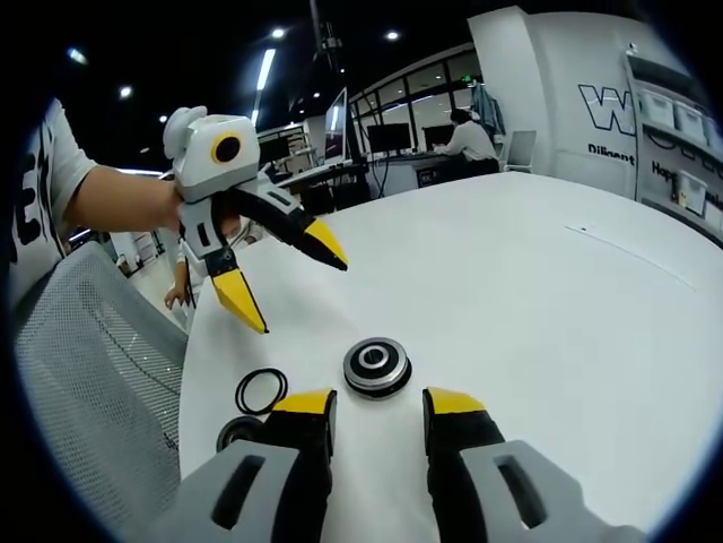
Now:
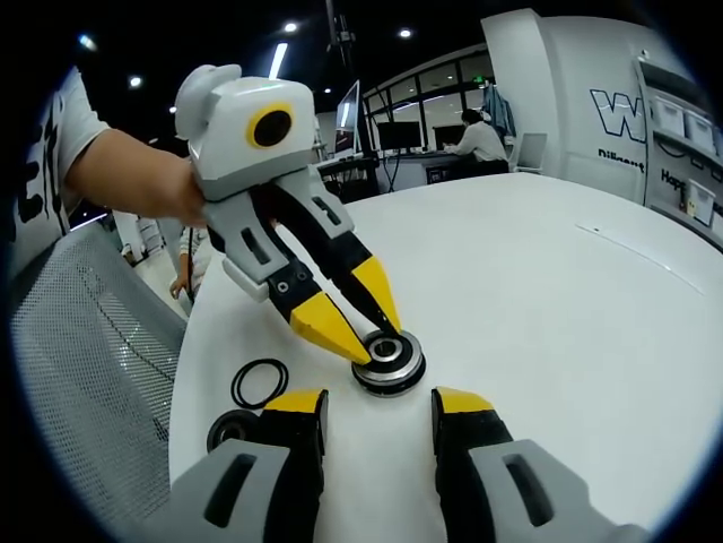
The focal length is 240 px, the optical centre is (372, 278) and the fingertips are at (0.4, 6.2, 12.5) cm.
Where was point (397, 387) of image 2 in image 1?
[385, 391]
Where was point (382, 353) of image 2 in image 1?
[371, 360]
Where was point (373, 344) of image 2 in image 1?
[362, 352]
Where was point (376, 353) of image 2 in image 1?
[365, 361]
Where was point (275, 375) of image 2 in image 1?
[275, 383]
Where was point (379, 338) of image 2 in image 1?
[367, 347]
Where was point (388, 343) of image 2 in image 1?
[375, 351]
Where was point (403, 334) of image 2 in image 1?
[389, 342]
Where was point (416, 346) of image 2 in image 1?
[401, 353]
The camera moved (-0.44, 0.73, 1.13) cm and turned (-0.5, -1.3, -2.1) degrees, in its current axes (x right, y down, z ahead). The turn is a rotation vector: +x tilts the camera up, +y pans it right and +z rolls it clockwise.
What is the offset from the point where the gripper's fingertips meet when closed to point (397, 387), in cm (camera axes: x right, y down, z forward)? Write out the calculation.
Match in image 1: (385, 391)
Lens distortion: small
With the camera's turn undone = (385, 391) rotated by (0.5, 1.3, 2.1) degrees = (386, 389)
Disparity in x = 386 − 397 = -11 px
Pixels from centre = 386 − 372 = 14 px
Depth = (focal length × move right − pixels from centre × move ahead) / disparity = (240 × (-0.44) − 14 × 1.13) / (-11) = (-105.6 − 15.82) / (-11) = -121.42 / (-11) = 11.0 cm
Right of the camera ≈ 1.2 cm
Down from the camera ≈ 5.5 cm
From the fingertips = (right, down, depth) − fingertips = (1.2, 5.5, 11.0) − (0.4, 6.2, 12.5) = (0.8, -0.7, -1.5) cm
Between the fingers? yes
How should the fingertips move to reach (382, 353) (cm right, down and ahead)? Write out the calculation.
Match in image 1: (371, 360)
Lens distortion: small
With the camera's turn undone = (371, 360) rotated by (0.5, 1.3, 2.1) degrees = (373, 358)
Disparity in x = 373 − 382 = -9 px, too small to triangulate
Estimated depth ≈ 13.1 cm
Right of the camera = (x − centre x) × depth / focal length = (382 − 372) × 13.1 / 240 = 0.5 cm
Down from the camera = (y − centre y) × depth / focal length = (353 − 278) × 13.1 / 240 = 4.1 cm
From the fingertips = (right, down, depth) − fingertips = (0.5, 4.1, 13.1) − (0.4, 6.2, 12.5) = (0.1, -2.1, 0.6) cm
Between the fingers? no
